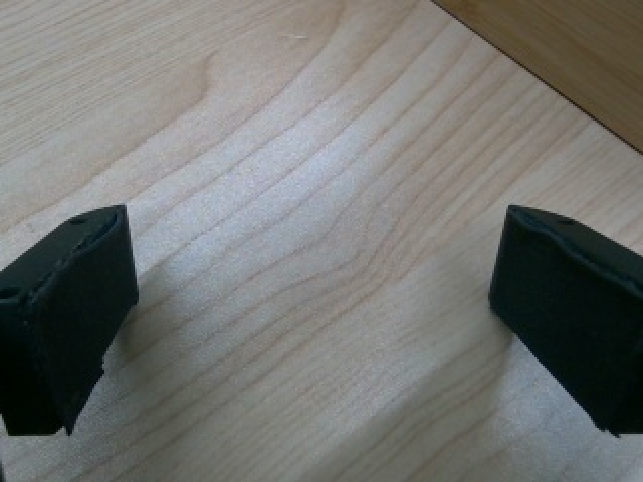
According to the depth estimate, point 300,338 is 10 cm from the camera.
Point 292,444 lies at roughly 9 cm from the camera.
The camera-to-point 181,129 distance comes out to 12 cm.
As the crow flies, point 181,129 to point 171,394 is 7 cm.
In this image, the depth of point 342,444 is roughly 9 cm.
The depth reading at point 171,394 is 9 cm.
